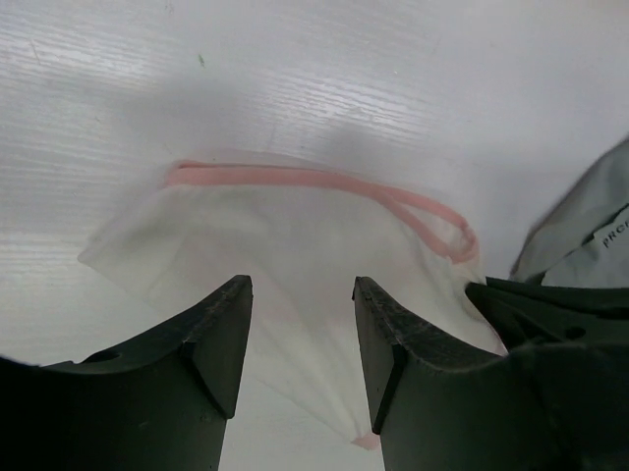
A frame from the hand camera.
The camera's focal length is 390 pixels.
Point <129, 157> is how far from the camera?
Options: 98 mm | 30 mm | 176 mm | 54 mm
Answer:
176 mm
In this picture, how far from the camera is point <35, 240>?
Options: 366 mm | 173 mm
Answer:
173 mm
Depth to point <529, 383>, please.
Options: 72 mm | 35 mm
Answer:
35 mm
